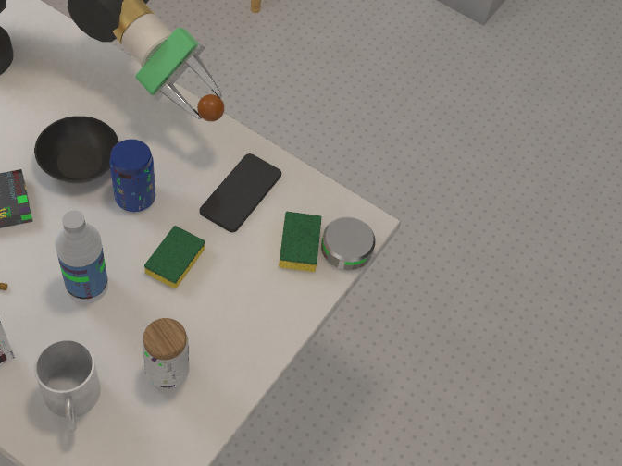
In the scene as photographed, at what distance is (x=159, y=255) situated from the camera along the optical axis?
143.5 cm

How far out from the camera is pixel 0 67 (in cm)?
161.3

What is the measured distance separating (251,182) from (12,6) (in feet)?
1.942

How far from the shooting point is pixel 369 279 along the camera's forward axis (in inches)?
87.20

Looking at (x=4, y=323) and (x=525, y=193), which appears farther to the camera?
(x=525, y=193)

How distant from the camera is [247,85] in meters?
2.505

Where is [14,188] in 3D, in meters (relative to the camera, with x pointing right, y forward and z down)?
(-0.472, 1.469, -0.071)

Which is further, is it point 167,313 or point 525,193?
point 525,193

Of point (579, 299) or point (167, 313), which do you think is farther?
point (579, 299)

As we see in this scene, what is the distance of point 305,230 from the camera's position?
1482mm

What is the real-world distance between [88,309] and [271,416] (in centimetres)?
71.2

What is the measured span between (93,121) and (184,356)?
1.591ft

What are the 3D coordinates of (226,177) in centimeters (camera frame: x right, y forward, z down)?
(-14.2, 154.8, -9.2)

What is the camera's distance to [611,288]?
2272 mm

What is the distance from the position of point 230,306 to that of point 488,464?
854 millimetres

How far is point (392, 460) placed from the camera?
197.8cm

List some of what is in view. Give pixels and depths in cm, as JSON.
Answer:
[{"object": "can", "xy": [348, 243], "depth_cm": 147.0}, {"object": "bowl", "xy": [75, 149], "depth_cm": 155.4}, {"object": "jar", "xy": [166, 353], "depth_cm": 125.2}, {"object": "sponge", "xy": [174, 257], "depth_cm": 143.6}]

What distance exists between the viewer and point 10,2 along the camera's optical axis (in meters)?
1.725
